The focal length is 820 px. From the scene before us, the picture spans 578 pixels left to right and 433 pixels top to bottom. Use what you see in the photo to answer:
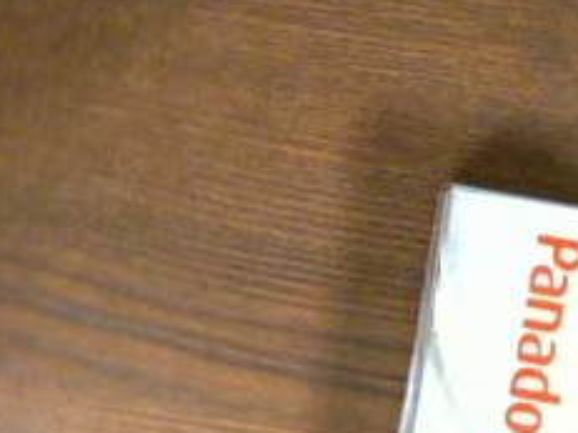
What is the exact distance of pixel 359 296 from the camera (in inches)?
8.29

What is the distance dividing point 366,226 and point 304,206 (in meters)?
0.017

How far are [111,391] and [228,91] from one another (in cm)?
8.6

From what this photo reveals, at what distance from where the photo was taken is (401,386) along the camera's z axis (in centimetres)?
20.9

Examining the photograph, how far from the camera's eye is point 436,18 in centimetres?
20.9

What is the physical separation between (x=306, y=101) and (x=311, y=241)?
37 millimetres

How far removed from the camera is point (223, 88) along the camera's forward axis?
21.5 centimetres

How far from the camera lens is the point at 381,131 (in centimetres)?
21.0

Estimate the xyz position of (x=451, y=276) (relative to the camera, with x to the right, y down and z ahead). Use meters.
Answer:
(0.035, 0.013, 0.174)

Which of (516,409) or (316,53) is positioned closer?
(516,409)

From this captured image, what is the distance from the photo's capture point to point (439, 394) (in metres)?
0.174

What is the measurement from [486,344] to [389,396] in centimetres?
4.5

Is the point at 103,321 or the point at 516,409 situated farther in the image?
the point at 103,321

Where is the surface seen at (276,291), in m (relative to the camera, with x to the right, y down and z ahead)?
(-0.003, 0.020, 0.213)

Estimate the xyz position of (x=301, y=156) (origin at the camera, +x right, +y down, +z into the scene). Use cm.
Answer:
(0.3, -1.6, 21.2)

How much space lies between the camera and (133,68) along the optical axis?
0.716 feet

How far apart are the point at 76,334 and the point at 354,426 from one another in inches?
3.07

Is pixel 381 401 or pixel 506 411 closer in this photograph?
pixel 506 411

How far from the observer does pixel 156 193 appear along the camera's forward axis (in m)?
0.217

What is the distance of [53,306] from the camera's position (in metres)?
0.220

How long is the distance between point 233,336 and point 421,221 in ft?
0.189
